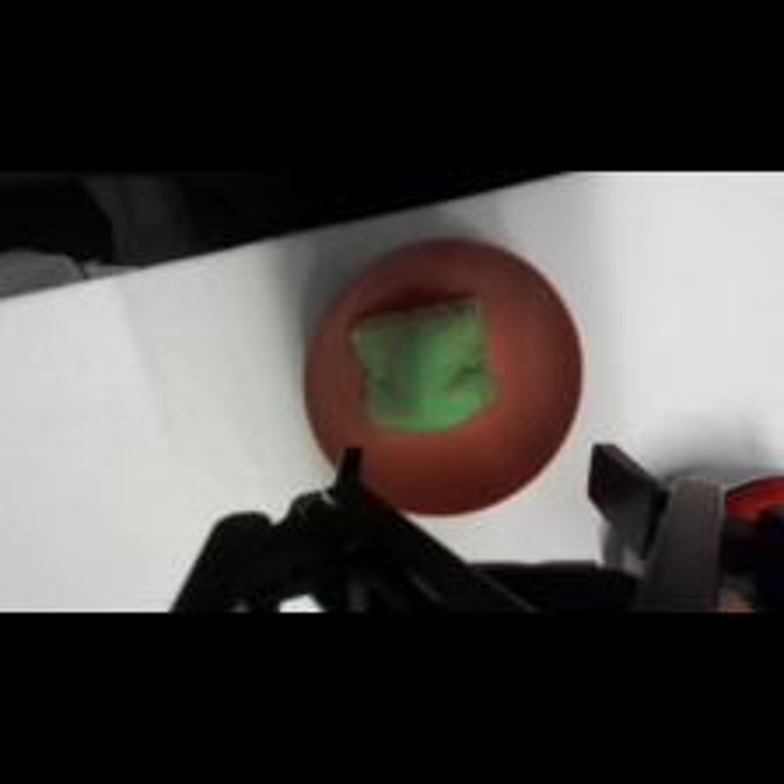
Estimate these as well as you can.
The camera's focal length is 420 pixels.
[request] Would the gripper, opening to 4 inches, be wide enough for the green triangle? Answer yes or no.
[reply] Yes
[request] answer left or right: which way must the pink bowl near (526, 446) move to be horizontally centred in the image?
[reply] Left
